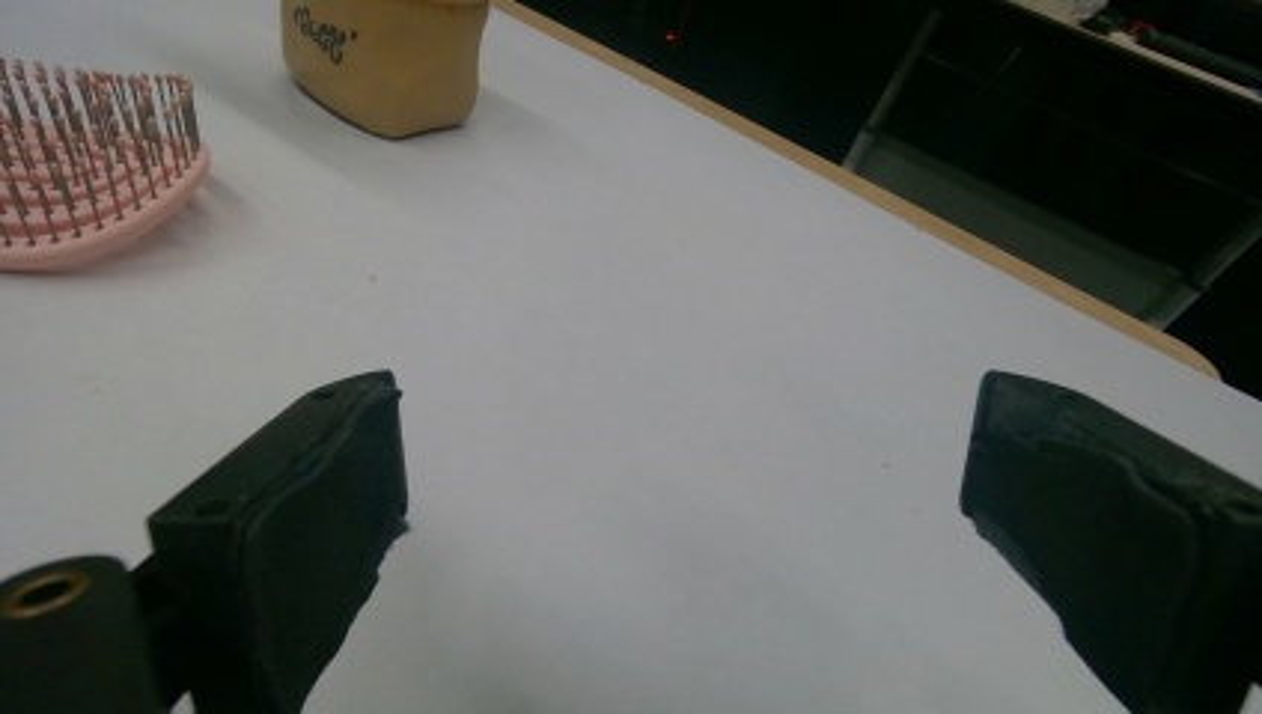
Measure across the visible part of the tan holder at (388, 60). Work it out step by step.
Real size ≈ 7.9 cm
Edge pixels: (290, 69), (477, 69)
Apparent size = 477 − 290 = 187 px
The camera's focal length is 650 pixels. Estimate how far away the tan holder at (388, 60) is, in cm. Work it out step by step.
Depth = focal length × real size ÷ apparent size = 650 × 7.9 ÷ 187 = 27.5 cm
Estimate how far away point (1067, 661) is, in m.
0.174
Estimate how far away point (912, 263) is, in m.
0.341
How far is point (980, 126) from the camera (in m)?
1.522
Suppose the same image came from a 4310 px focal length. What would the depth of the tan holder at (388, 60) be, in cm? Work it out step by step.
Depth = focal length × real size ÷ apparent size = 4310 × 7.9 ÷ 187 = 182.1 cm
